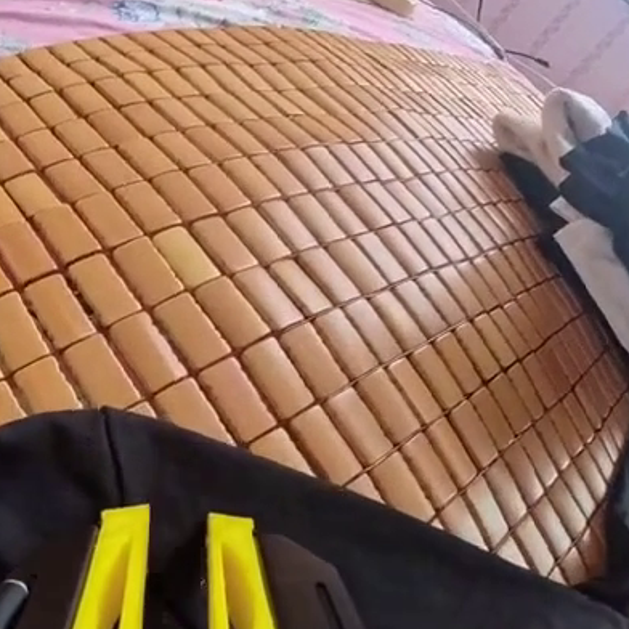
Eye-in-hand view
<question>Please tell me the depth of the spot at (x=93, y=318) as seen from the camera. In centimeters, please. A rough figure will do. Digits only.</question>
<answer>20</answer>
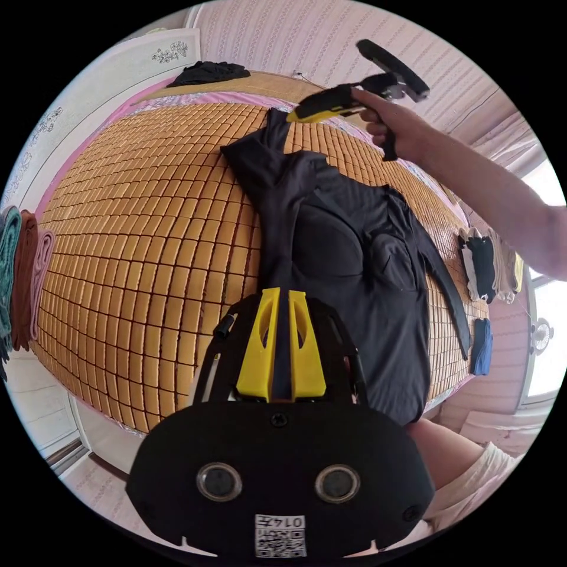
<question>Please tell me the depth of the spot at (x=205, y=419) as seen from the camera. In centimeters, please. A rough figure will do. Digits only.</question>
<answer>4</answer>
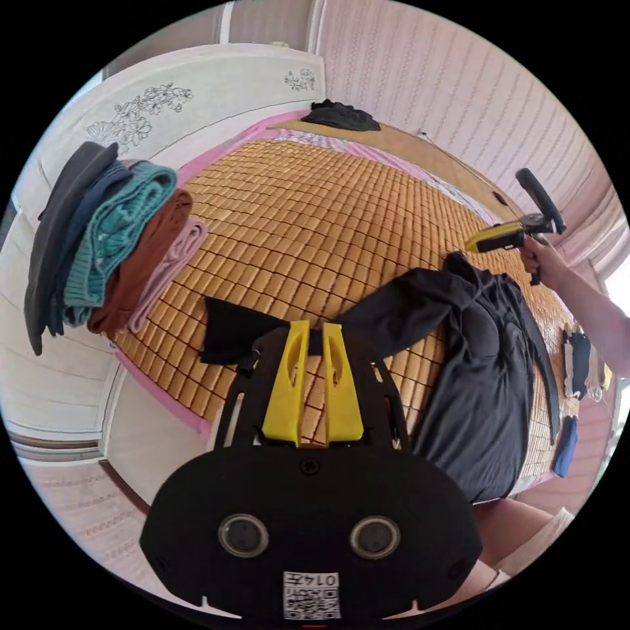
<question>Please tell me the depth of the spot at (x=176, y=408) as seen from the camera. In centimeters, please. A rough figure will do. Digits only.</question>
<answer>21</answer>
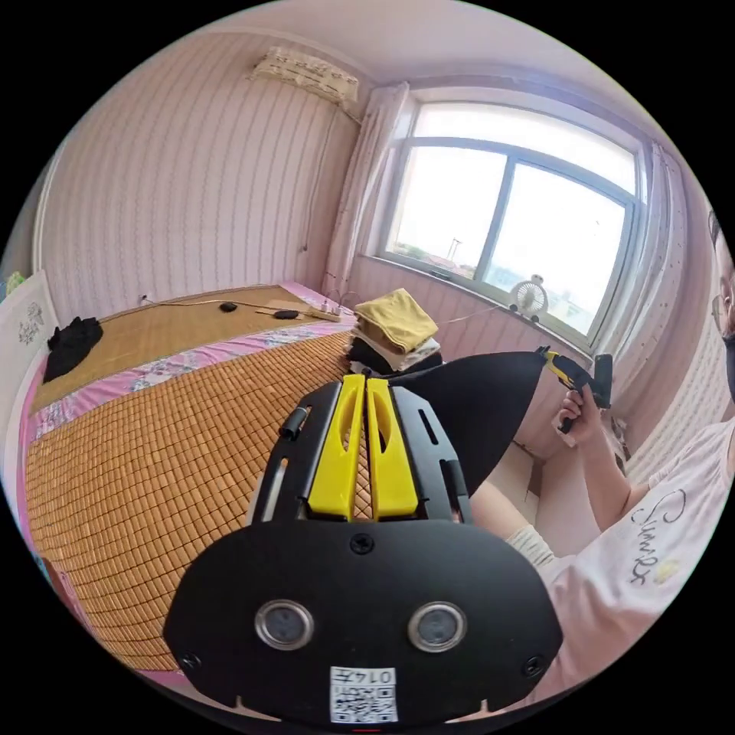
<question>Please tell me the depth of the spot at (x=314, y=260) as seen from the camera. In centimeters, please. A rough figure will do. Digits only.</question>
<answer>191</answer>
